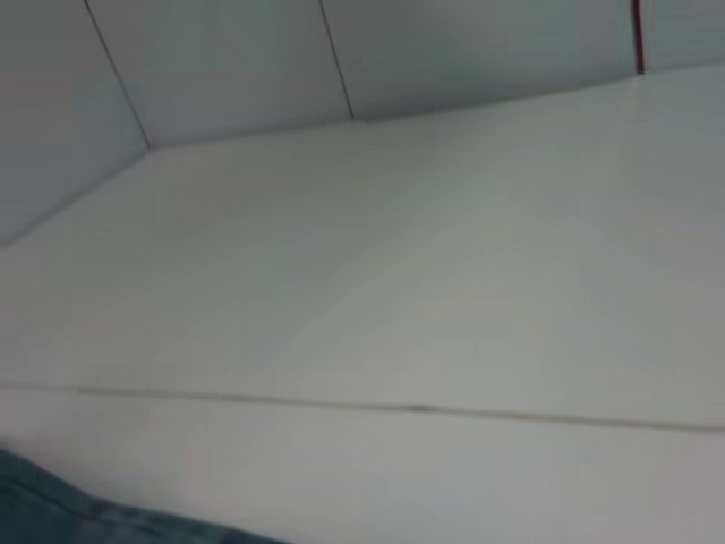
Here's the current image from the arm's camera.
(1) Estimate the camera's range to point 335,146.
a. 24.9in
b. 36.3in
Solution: b
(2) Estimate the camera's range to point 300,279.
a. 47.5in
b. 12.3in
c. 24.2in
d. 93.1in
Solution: c
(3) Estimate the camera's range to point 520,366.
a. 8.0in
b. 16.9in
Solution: b
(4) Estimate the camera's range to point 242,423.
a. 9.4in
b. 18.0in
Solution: b
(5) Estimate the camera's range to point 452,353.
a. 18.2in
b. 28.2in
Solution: a
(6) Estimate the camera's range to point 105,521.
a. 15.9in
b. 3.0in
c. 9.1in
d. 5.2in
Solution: a
